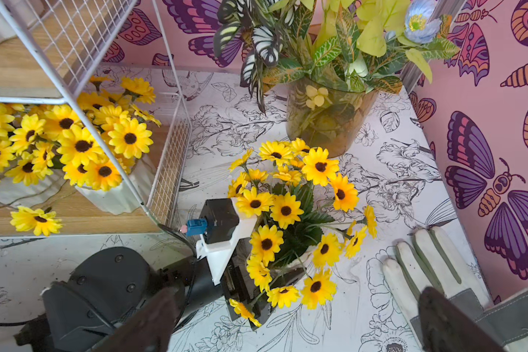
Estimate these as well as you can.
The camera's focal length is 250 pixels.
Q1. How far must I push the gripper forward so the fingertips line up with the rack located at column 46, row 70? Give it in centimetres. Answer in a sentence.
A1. The remaining forward travel before the fingers are even with the rack located at column 46, row 70 is 9.7 centimetres.

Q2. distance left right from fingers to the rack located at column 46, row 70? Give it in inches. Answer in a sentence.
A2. Compared with the fingertips, the rack located at column 46, row 70 sits off to the side by 6.2 inches left.

